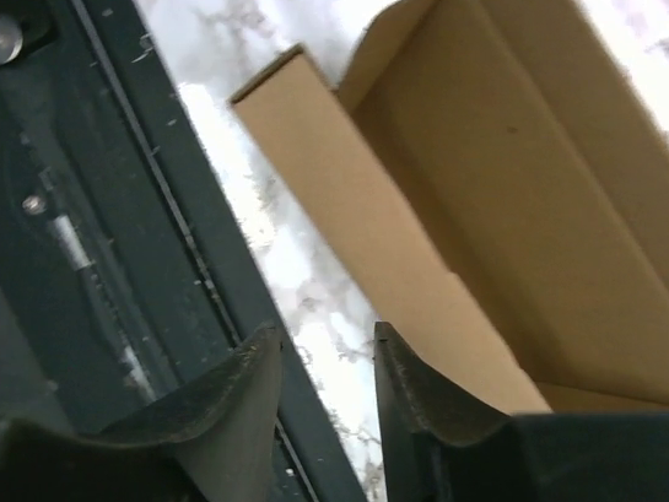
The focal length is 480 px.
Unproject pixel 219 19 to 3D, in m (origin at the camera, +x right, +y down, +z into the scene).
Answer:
(-0.070, -0.140, 0.296)

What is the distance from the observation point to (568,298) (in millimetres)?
206

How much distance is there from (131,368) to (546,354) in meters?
0.25

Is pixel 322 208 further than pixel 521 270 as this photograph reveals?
No

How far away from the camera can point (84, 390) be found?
316mm

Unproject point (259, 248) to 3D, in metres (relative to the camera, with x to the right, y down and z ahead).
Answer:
(-0.047, -0.001, 0.303)

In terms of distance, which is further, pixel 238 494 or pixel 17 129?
pixel 17 129

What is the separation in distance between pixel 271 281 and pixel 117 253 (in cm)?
10.2

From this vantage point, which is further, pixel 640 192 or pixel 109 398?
pixel 109 398

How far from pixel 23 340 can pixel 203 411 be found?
301 mm

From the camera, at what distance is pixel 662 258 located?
0.15 m

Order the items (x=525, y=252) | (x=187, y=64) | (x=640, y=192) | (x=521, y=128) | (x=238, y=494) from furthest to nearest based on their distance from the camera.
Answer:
(x=187, y=64), (x=525, y=252), (x=521, y=128), (x=640, y=192), (x=238, y=494)

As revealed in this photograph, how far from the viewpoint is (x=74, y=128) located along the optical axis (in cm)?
30.8

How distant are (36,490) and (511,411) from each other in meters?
0.15

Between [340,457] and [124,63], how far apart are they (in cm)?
28.4

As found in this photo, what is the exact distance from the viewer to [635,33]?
274mm

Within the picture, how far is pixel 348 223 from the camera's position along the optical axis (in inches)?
6.30

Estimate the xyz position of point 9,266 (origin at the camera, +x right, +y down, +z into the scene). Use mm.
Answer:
(-211, 10, 315)

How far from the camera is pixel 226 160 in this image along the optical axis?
11.85 inches

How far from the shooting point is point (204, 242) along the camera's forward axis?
307mm

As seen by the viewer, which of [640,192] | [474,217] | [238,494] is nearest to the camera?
[238,494]

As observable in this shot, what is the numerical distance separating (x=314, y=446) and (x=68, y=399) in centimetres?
16.6

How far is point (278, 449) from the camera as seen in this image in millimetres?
313
